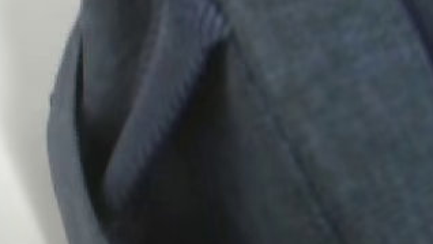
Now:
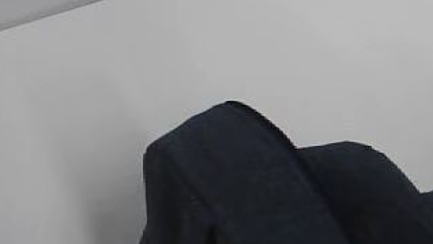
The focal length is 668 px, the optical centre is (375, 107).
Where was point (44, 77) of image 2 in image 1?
out of view
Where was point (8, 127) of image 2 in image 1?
out of view
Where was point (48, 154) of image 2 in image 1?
out of view
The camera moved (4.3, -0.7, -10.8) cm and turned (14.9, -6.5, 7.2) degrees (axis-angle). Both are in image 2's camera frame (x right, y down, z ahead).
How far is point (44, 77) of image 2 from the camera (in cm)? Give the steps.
Match in image 1: out of view, so can't triangulate
Depth by eye ≈ 47.2 cm
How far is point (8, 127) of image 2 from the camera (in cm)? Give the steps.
Match in image 1: out of view, so can't triangulate
Depth by eye ≈ 44.8 cm
